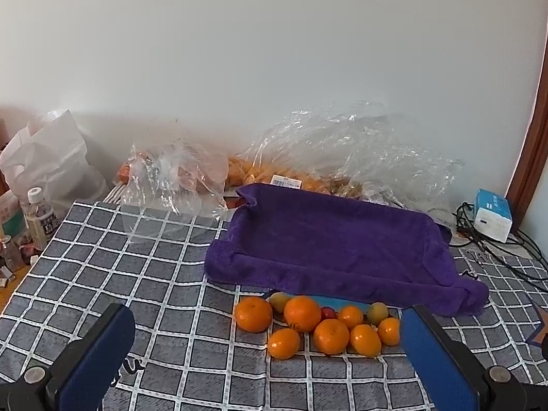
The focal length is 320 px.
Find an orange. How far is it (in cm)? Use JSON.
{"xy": [251, 312], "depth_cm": 32.7}
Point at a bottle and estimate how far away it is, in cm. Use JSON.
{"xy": [42, 222], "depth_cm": 45.5}
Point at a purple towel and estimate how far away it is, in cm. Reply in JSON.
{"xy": [288, 240], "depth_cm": 47.7}
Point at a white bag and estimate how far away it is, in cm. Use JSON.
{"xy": [45, 154], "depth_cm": 49.3}
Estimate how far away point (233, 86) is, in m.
0.601
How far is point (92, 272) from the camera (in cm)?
36.5
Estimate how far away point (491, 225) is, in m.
0.562
